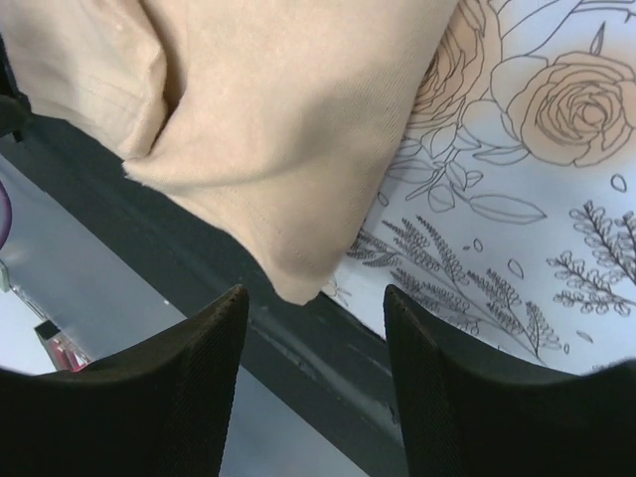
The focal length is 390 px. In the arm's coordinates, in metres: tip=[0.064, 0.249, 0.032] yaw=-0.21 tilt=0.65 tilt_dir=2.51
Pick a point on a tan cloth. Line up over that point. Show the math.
Tan cloth: at (294, 91)
Going straight down, the gripper lands at: (332, 275)
Error right in the image ≈ -0.018 m
Error up in the image ≈ 0.068 m
Image right, in the arm's axes = (cos(yaw), sin(yaw)) = (cos(-0.21), sin(-0.21)) = (0.978, -0.208)
Image up, in the arm's axes = (-sin(yaw), cos(yaw)) = (0.208, 0.978)
Move = error right · image right + error up · image up = -0.018 · (0.978, -0.208) + 0.068 · (0.208, 0.978) = (-0.003, 0.070) m
Goal = tip + move = (0.064, 0.249) + (-0.003, 0.070) = (0.061, 0.319) m
Distance to move = √((-0.003)² + 0.070²) = 0.070 m
Already lined up (within 0.02 m)? 0.070 ≥ 0.02, so no
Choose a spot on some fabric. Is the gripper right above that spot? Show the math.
Fabric: at (500, 221)
Going straight down, the gripper lands at: (332, 275)
Error right in the image ≈ 0.053 m
Error up in the image ≈ 0.040 m
Image right, in the arm's axes = (cos(yaw), sin(yaw)) = (cos(-0.21), sin(-0.21)) = (0.978, -0.208)
Image up, in the arm's axes = (-sin(yaw), cos(yaw)) = (0.208, 0.978)
Move = error right · image right + error up · image up = 0.053 · (0.978, -0.208) + 0.040 · (0.208, 0.978) = (0.060, 0.028) m
Goal = tip + move = (0.064, 0.249) + (0.060, 0.028) = (0.124, 0.277) m
Distance to move = √(0.060² + 0.028²) = 0.066 m
Lined up (within 0.02 m)? 0.066 ≥ 0.02, so no
